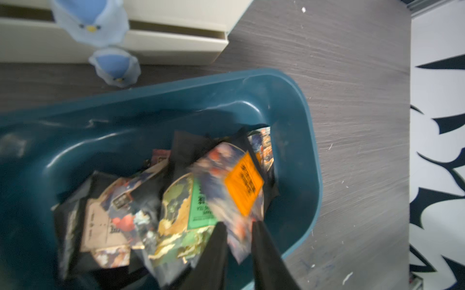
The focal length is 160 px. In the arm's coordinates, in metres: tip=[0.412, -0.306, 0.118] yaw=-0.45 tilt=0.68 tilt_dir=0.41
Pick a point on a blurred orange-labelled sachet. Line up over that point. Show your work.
Blurred orange-labelled sachet: pixel (243, 183)
Where the gripper would land: (210, 206)
Offset right in the image ≈ 0.026 m
Offset up in the image ≈ 0.017 m
Image right, in the arm's axes = (cos(yaw), sin(yaw)) = (cos(-0.45), sin(-0.45)) = (0.900, -0.435)
Image up, in the arm's axes = (-sin(yaw), cos(yaw)) = (0.435, 0.900)
Move = offset right × image right + offset up × image up = 0.026 × (0.900, -0.435) + 0.017 × (0.435, 0.900) = (0.031, 0.004) m
New position = tip + move = (0.412, -0.306) + (0.031, 0.004) = (0.443, -0.302) m
Distance to move = √(0.031² + 0.004²) = 0.031 m
Lined up already (within 0.02 m)? 0.031 ≥ 0.02, so no
